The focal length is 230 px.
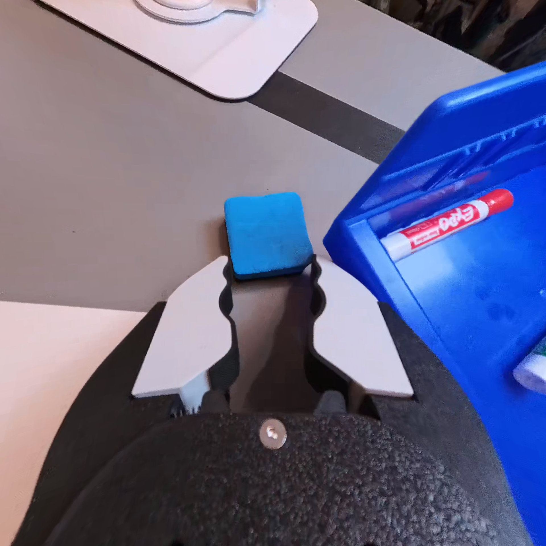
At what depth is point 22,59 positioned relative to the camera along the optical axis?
17.6cm

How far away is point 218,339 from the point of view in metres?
0.076

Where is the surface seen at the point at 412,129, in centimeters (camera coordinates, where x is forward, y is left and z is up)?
(7.2, -4.4, 4.5)

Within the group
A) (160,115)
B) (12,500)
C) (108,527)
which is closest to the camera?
(108,527)

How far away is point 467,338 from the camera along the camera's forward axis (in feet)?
0.511

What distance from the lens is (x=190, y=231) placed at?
155mm

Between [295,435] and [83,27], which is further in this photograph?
[83,27]

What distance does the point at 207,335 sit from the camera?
78 mm

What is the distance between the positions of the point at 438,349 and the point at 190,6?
1.044ft

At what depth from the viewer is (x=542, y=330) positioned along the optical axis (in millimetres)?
164

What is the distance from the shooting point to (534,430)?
0.145 metres

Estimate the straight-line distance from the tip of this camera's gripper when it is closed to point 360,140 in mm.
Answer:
138

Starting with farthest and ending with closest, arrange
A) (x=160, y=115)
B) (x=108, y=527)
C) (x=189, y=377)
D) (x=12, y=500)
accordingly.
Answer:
(x=160, y=115) → (x=12, y=500) → (x=189, y=377) → (x=108, y=527)

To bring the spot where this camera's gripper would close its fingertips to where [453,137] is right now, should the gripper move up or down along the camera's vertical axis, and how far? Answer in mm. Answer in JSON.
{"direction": "up", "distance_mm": 41}

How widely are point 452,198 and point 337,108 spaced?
0.404 feet

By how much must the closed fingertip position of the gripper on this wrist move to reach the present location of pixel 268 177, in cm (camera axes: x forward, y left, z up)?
(3.0, 0.3, 6.4)

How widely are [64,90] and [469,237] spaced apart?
329 mm

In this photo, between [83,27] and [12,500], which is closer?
[12,500]

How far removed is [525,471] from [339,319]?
0.563 ft

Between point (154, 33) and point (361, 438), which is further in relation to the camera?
point (154, 33)

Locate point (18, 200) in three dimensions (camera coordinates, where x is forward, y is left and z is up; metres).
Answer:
(0.146, 0.162, 0.046)

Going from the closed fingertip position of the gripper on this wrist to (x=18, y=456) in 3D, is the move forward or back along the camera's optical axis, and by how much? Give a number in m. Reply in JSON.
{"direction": "back", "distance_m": 0.034}

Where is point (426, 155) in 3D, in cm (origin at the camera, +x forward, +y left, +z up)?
(8.6, -5.7, 4.4)

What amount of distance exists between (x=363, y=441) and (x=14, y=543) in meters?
0.065

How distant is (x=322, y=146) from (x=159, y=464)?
212mm

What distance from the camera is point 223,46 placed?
20.0 cm

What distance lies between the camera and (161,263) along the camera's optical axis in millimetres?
146
